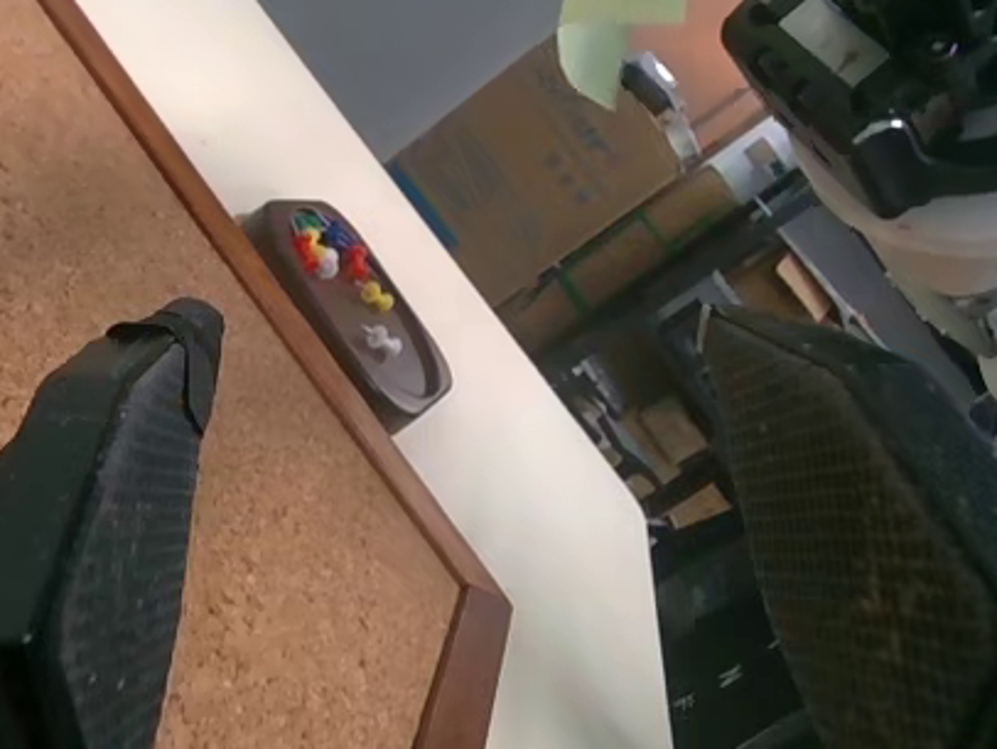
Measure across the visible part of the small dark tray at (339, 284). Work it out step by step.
True span ≈ 9.1 cm
Endpoints: (278, 201), (429, 407)
Span in pixels = √((429 - 278)² + (407 - 201)²) = 255 px
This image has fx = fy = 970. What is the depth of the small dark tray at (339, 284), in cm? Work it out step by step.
Depth = focal length · true span / span in pixels = 970 · 9.1 / 255 = 34.6 cm
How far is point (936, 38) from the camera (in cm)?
13.0
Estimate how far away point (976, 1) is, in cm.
12.3
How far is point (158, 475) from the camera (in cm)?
8.5
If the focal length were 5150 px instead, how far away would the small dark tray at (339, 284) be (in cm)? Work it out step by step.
Depth = focal length · true span / span in pixels = 5150 · 9.1 / 255 = 183.8 cm
